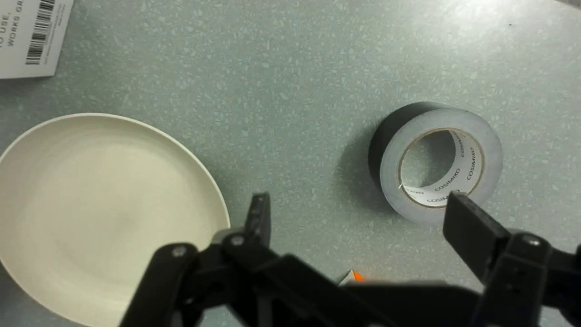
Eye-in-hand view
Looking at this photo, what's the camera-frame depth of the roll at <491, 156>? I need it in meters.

about 0.311m

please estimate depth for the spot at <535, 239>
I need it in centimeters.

about 11.4cm

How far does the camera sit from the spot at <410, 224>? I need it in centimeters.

about 39.1cm

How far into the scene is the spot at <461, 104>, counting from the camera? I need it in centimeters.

about 34.9cm

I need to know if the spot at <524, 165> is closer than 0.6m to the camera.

yes

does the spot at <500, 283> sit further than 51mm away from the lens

yes

